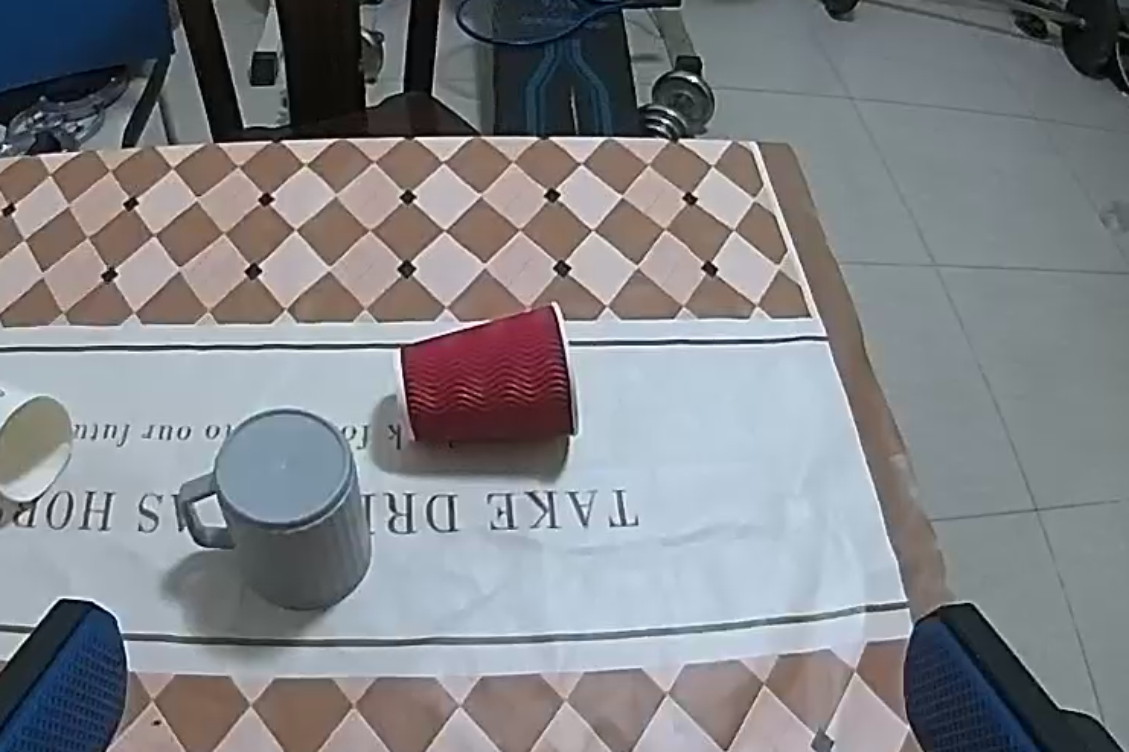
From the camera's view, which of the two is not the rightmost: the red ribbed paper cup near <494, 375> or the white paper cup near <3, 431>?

the white paper cup

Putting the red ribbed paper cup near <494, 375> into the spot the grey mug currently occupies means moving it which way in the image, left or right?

left

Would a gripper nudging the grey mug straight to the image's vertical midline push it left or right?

right

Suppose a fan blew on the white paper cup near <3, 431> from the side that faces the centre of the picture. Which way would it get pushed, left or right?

left

